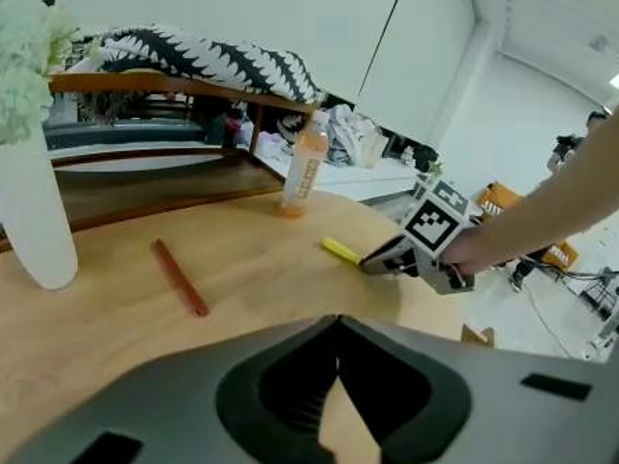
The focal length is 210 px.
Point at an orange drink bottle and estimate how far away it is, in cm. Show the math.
Position in the image: (303, 173)
Edge pixels: (293, 216), (319, 111)
Size in pixels = √((319 − 293)² + (216 − 111)²) = 108 px
Physical size ≈ 21.7 cm
Distance = focal length × physical size / size in pixels = 210 × 21.7 / 108 = 42.2 cm
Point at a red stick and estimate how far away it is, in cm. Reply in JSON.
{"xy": [179, 279], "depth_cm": 22.4}
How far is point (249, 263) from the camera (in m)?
0.299
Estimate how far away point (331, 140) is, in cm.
116.9
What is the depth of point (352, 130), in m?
1.196
